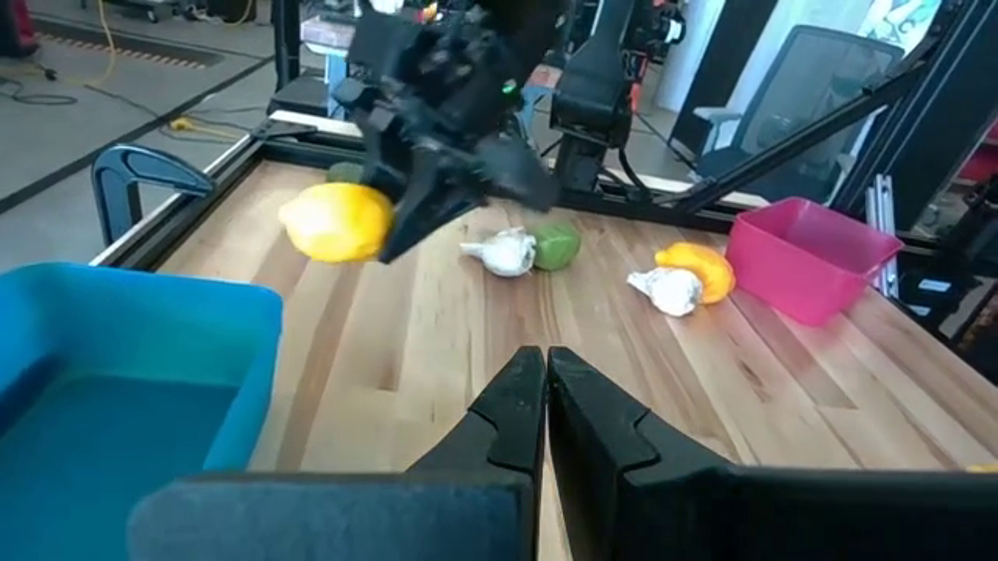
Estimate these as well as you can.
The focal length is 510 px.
In terms of distance to the camera, between the garlic bulb at column 671, row 285 and the yellow lemon at column 337, row 217 the larger belongs to the garlic bulb.
The blue basket at column 141, row 351 sits 0.274 m from the camera.
A grasp on the yellow lemon at column 337, row 217 requires a jaw opening of about 0.064 m.
Width-wise, the garlic bulb at column 671, row 285 comes in at 0.048 m.
